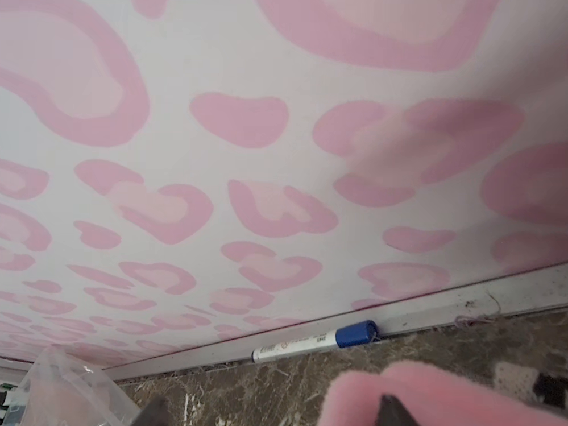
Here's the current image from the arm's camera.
The real-world distance between the spot at pixel x=230, y=247 and the spot at pixel x=553, y=143 is approximately 18.0 centimetres.
Looking through the camera, the spot at pixel x=523, y=365 is about 20.7 centimetres away.
The camera sees the spot at pixel x=553, y=143 at a depth of 15.4 centimetres.
Looking at the spot at pixel x=230, y=247 and the spot at pixel x=362, y=67, what sits nearer the lens is the spot at pixel x=362, y=67.
The nearer to the camera, of the spot at pixel x=124, y=55 and the spot at pixel x=519, y=225, is the spot at pixel x=124, y=55.
The camera sees the spot at pixel x=35, y=249 at a depth of 28.1 centimetres.
